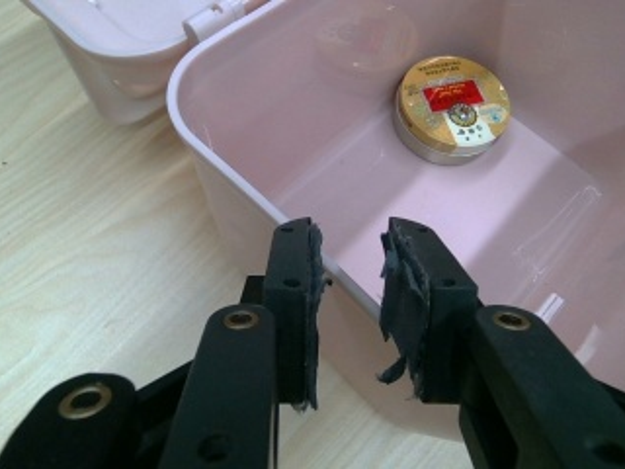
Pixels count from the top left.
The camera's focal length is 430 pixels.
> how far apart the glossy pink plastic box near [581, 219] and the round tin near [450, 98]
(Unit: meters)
Approximately 0.111 m.
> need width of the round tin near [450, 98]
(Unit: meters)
Approximately 0.069 m.
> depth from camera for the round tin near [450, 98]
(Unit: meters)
Approximately 0.261 m.
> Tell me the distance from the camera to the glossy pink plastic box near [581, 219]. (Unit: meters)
Approximately 0.262 m.
